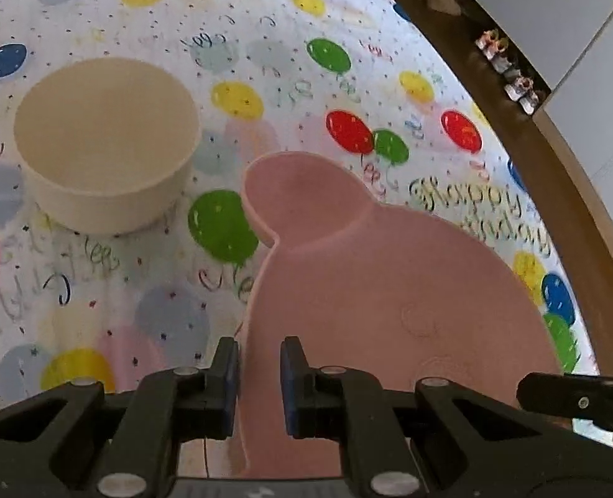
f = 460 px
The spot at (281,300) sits 18cm from the camera.
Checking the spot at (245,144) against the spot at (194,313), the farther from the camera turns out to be the spot at (245,144).
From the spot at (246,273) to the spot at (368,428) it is 21cm.
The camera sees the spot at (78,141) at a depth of 28cm.
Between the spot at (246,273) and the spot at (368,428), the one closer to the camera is the spot at (368,428).
